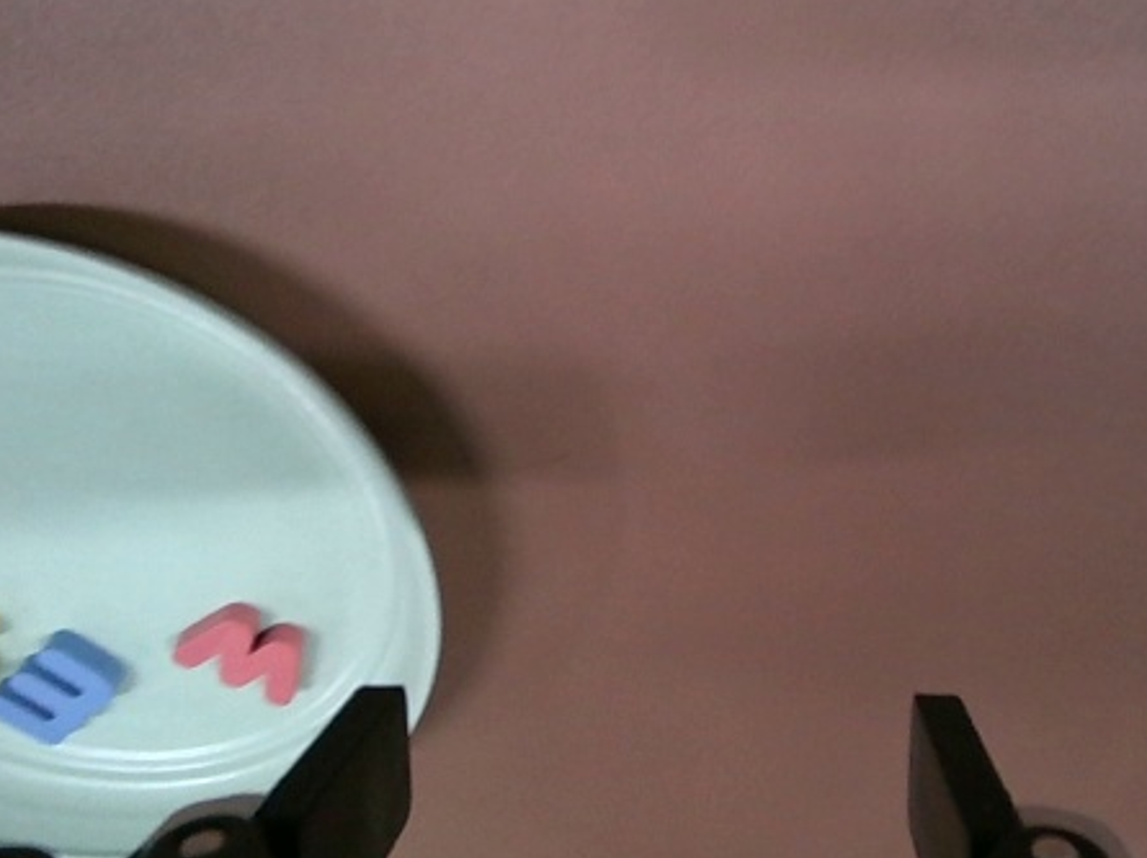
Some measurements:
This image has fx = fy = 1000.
Measured across, the blue E-like letter comes to 2.5cm.
The blue E-like letter is at a depth of 28.5cm.
